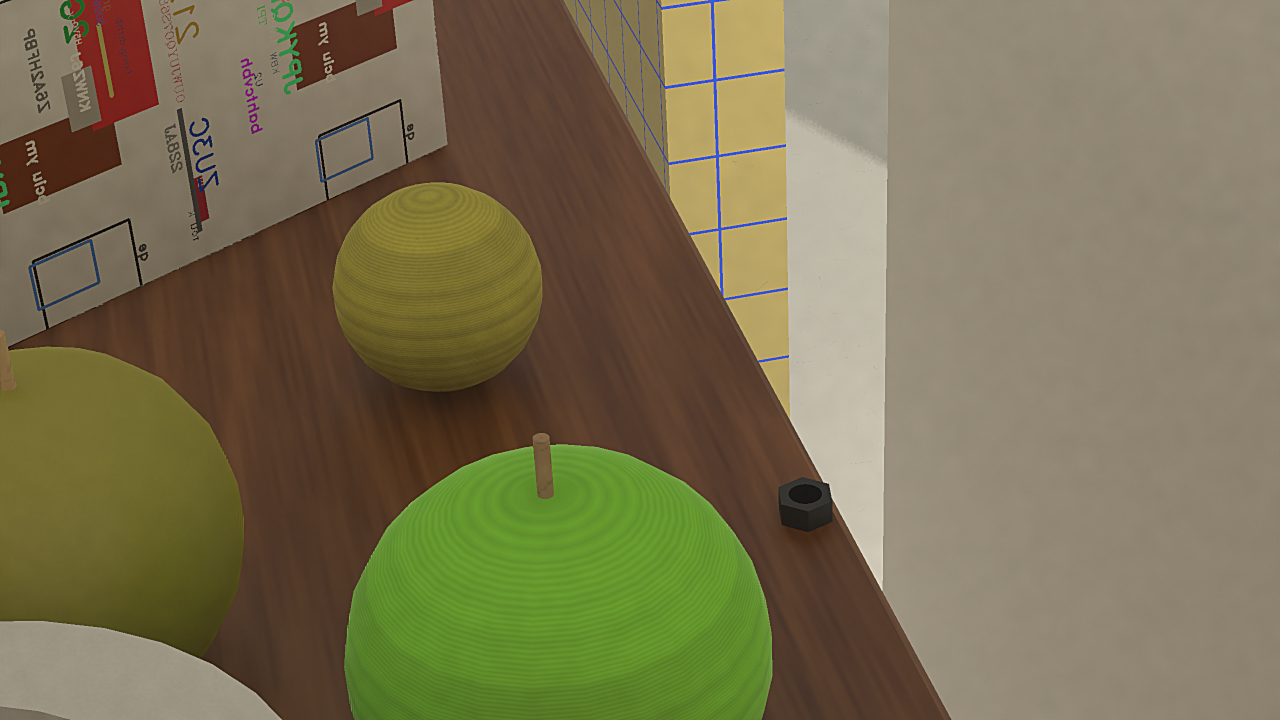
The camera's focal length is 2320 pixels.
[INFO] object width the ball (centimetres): 4.2
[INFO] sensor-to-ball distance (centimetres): 45.4
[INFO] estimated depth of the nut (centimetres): 43.4
